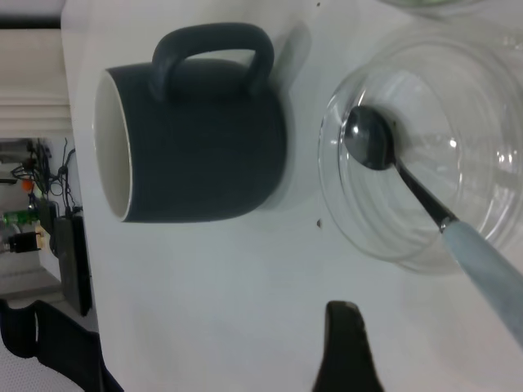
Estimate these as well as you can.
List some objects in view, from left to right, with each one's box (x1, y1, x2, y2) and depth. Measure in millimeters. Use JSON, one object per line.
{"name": "green bottle", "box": [2, 210, 39, 225], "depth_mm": 2315}
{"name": "dark gray mug", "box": [95, 23, 286, 222], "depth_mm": 236}
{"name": "clear glass bowl", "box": [319, 36, 523, 273], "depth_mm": 174}

